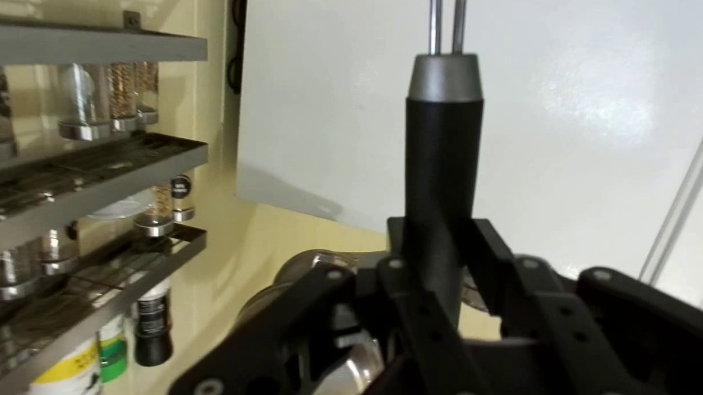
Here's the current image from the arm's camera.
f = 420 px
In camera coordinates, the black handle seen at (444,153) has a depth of 13.6 centimetres.
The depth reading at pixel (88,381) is 43.5 centimetres.
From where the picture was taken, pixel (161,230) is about 53.4 centimetres away.
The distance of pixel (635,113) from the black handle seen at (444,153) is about 54.2 centimetres.
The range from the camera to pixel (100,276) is 46.1 centimetres.
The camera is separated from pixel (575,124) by 56.7 centimetres.
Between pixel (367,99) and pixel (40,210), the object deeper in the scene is pixel (367,99).
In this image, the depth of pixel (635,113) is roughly 54.5 centimetres.
